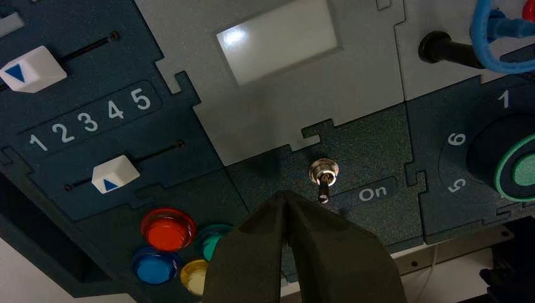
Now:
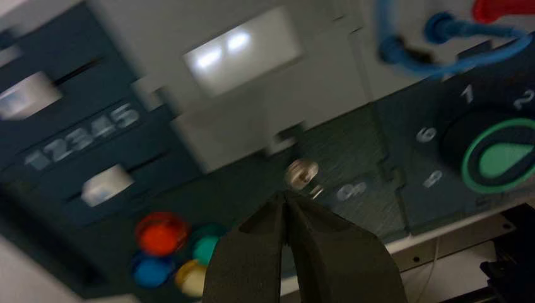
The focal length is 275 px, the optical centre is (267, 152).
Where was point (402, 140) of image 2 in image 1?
[431, 144]
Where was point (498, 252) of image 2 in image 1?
[496, 260]
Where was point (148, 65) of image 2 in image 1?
[169, 46]
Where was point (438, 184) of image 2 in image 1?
[460, 192]
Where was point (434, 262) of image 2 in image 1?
[432, 267]
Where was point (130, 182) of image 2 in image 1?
[137, 173]
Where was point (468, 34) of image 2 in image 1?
[525, 33]
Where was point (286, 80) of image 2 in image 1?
[319, 72]
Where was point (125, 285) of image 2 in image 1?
[123, 281]
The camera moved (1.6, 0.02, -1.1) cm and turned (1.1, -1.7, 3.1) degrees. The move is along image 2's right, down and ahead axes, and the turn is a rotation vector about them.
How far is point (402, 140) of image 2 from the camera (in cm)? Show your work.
In image 1: (431, 144)
Lens distortion: small
Without the rotation = (431, 144) rotated by (-1.1, 1.7, -3.1) degrees = (442, 140)
Disparity in x = 442 − 402 = 40 px
Pixels from centre = 442 − 267 = 175 px
Depth = (focal length × move right − pixels from centre × move ahead) / disparity = (275 × 1.6 − 175 × (-1.1)) / 40 = (440 − (-192.5)) / 40 = 632.5 / 40 = 15.8 cm
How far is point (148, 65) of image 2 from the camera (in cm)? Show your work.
In image 1: (169, 46)
Lens distortion: small
Without the rotation = (169, 46) rotated by (-1.1, 1.7, -3.1) degrees = (173, 58)
Disparity in x = 173 − 148 = 25 px
Pixels from centre = 173 − 267 = -94 px
Depth = (focal length × move right − pixels from centre × move ahead) / disparity = (275 × 1.6 − (-94) × (-1.1)) / 25 = (440 − 103.4) / 25 = 336.6 / 25 = 13.5 cm
